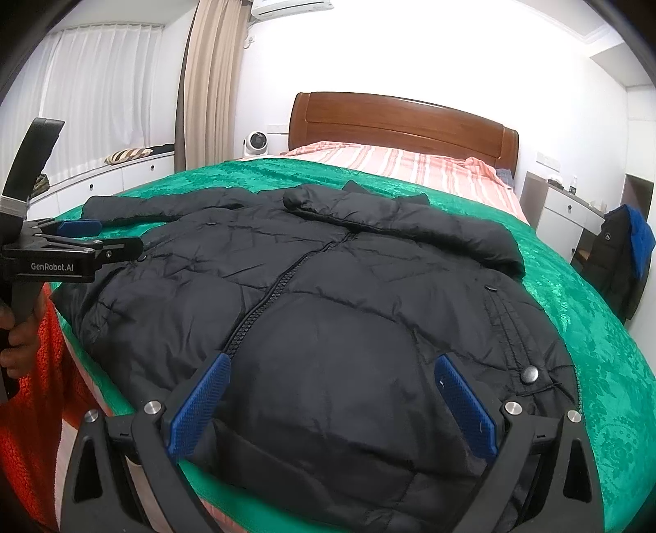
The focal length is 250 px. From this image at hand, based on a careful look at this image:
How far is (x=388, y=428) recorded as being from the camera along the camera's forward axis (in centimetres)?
11.0

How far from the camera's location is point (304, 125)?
1784 mm

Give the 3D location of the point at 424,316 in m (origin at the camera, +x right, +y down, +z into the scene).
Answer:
(0.065, 0.026, 0.171)

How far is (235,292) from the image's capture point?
18.6 cm

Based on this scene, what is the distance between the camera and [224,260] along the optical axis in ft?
0.738

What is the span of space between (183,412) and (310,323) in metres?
0.101

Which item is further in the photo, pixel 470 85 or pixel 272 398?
pixel 470 85

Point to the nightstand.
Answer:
(562, 209)

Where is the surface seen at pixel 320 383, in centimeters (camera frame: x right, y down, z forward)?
(-0.6, 5.5, 12.6)

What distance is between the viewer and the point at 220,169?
0.841 meters

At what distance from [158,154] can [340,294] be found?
2177mm

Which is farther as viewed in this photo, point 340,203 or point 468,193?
point 468,193

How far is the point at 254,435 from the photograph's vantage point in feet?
0.355

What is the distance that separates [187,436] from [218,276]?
16.1 centimetres

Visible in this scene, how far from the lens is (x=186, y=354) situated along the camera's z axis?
0.142 meters

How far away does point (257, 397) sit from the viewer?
12.2 centimetres

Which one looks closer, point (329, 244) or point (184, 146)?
point (329, 244)

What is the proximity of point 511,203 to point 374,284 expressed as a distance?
1547 mm
